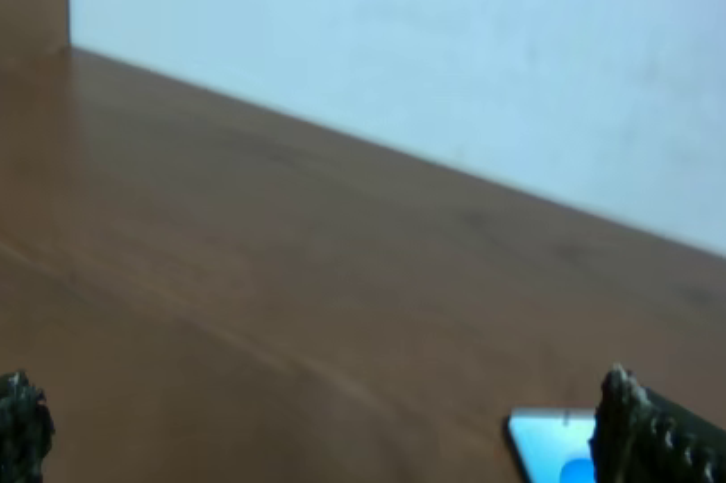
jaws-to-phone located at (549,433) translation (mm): 123 to the right, 180 down, 161 forward
